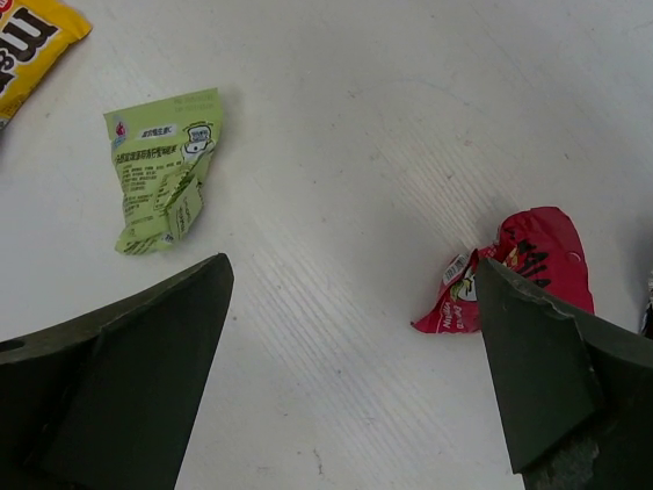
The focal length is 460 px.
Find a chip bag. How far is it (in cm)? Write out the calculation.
Pixel: (164, 141)
Edges: (162, 100), (173, 244)
Size in pixels = √((173 − 162)² + (244 − 100)²) = 144 px
Real size ≈ 8.9 cm
Distance = focal length × real size / size in pixels = 460 × 8.9 / 144 = 28.4 cm
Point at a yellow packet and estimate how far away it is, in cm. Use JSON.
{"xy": [40, 26], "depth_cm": 28.0}
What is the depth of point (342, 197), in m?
0.276
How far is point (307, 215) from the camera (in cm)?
27.8
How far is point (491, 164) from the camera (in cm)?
26.8
